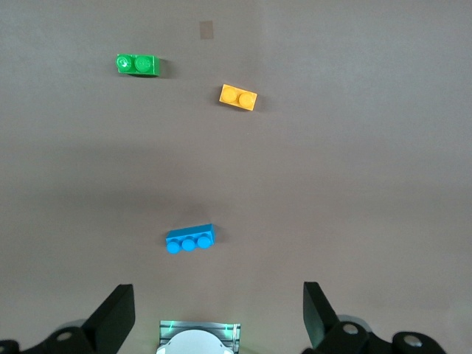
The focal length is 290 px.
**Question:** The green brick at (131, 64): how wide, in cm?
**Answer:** It measures about 3.2 cm.

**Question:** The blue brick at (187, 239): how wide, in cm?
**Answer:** It measures about 4.7 cm.

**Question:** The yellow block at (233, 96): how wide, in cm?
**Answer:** It measures about 3.1 cm.

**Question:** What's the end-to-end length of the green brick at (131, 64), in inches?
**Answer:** Around 2.8 in long.

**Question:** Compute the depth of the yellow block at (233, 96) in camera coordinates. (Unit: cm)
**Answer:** 50.5 cm, roughly.

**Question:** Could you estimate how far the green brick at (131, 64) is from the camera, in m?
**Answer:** Around 0.478 m.

